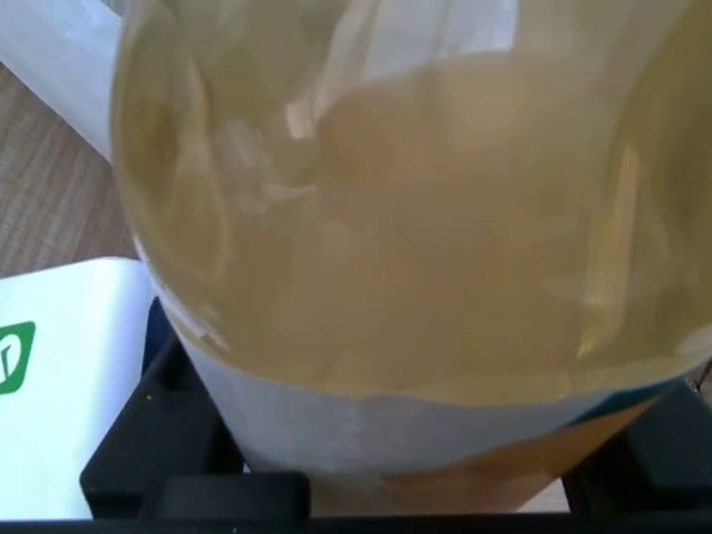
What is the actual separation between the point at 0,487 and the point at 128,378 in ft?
0.112

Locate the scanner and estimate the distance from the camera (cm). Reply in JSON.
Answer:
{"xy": [2, 401], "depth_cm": 11.3}

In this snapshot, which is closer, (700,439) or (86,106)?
(700,439)

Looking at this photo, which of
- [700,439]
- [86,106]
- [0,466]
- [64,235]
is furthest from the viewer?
[64,235]

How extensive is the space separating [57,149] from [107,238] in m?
0.037

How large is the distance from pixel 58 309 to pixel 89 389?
0.083 ft

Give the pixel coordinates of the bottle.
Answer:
(463, 208)

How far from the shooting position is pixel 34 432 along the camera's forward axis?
0.107 meters

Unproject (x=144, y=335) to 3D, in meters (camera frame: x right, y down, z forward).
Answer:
(-0.053, 0.017, 0.120)

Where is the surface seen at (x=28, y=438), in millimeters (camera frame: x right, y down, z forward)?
(-74, 39, 107)

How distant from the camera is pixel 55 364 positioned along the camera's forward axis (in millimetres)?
114

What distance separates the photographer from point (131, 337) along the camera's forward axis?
11.7 cm

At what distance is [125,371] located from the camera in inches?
4.45

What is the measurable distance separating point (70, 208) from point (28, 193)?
0.053ft

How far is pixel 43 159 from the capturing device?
0.170 metres

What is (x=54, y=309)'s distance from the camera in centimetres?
12.1

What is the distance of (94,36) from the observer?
0.386ft

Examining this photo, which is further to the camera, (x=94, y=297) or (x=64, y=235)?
(x=64, y=235)

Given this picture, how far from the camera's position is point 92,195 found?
188mm
